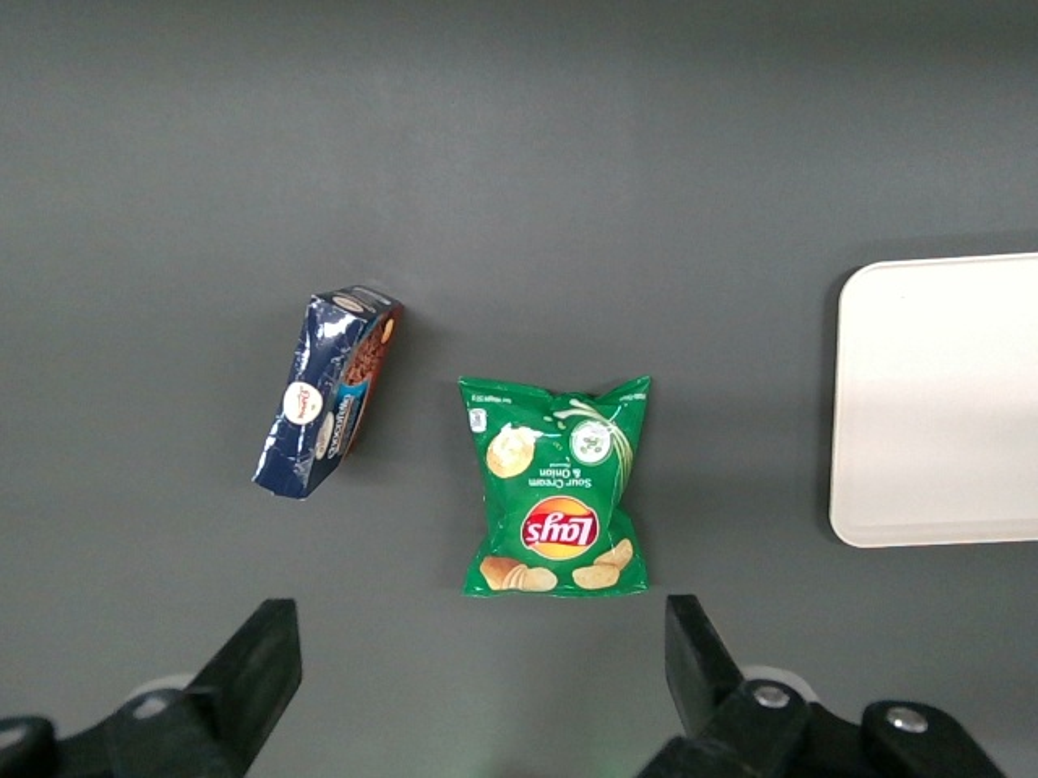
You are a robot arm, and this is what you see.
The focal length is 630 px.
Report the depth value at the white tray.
Approximately 555 mm.
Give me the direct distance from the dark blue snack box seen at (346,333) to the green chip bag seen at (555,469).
Approximately 195 mm.
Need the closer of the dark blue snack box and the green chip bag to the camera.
The dark blue snack box.
